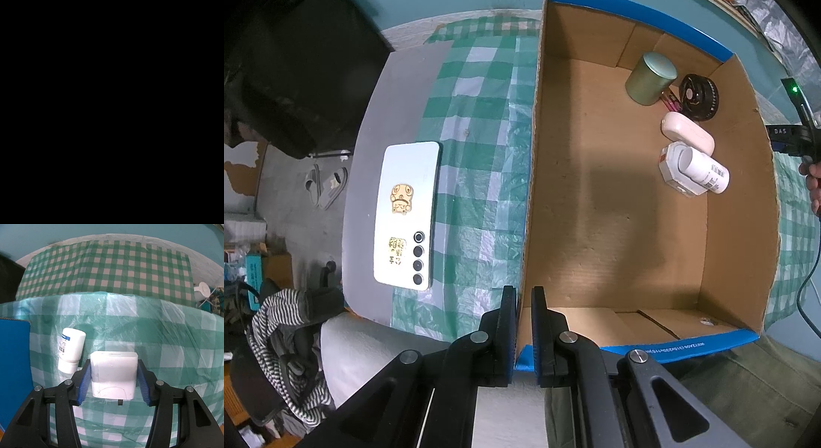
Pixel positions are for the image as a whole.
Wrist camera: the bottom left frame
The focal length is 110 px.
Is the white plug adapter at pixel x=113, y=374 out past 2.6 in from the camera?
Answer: Yes.
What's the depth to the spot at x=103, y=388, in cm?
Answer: Around 10.8 cm.
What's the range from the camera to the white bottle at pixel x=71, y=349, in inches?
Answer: Around 4.1 in.
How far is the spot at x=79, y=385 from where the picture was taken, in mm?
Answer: Around 75 mm.
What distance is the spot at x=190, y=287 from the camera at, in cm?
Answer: Around 38.7 cm.
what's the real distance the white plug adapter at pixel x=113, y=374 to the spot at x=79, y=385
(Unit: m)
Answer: Around 0.041 m.
